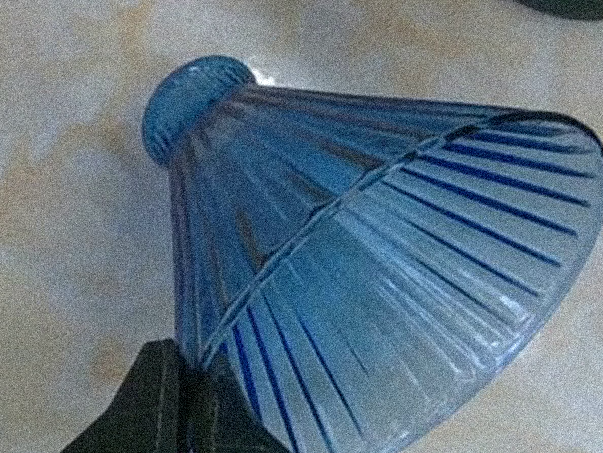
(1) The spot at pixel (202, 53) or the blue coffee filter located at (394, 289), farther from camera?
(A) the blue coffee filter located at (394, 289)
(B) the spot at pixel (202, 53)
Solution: (B) the spot at pixel (202, 53)
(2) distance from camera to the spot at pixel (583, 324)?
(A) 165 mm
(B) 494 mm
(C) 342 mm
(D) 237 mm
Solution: (D) 237 mm
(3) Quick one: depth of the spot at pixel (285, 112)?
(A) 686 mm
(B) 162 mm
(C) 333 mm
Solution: (B) 162 mm
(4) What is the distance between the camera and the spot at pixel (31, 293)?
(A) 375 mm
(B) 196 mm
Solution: (B) 196 mm
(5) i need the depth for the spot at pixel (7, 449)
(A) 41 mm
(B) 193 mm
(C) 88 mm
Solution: (B) 193 mm
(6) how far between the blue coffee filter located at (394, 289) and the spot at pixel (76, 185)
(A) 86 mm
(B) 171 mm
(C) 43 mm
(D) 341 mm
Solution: (A) 86 mm
